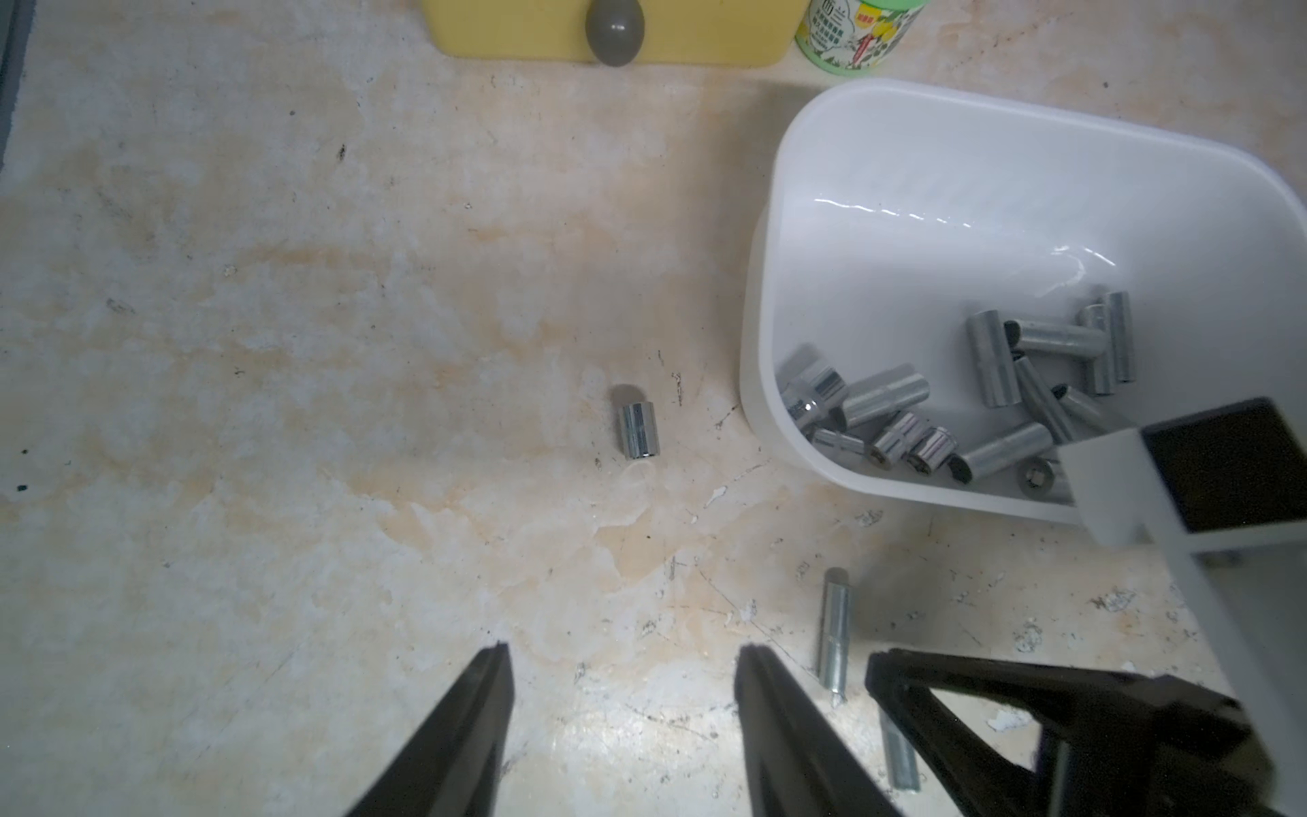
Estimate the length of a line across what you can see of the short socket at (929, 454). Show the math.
Real size: about 2.5 cm
Opposite edges: (915, 469), (950, 433)
Size in the image = sqrt((950 - 915)^2 + (469 - 433)^2) = 50 px
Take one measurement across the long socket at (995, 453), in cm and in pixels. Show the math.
Real size: about 5.4 cm
Opposite edges: (952, 473), (1049, 431)
Size in the image = sqrt((1049 - 952)^2 + (473 - 431)^2) = 106 px
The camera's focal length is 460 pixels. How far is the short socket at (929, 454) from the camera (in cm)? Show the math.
Depth = focal length * real size / size in the image = 460 * 2.5 / 50 = 23.0 cm
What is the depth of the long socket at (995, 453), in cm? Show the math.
Depth = focal length * real size / size in the image = 460 * 5.4 / 106 = 23.4 cm
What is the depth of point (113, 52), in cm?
24.2
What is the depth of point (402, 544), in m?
0.220
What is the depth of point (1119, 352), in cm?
24.7
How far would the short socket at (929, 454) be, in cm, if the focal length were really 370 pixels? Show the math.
Depth = focal length * real size / size in the image = 370 * 2.5 / 50 = 18.5 cm
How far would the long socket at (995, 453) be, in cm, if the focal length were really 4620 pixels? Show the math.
Depth = focal length * real size / size in the image = 4620 * 5.4 / 106 = 235.4 cm
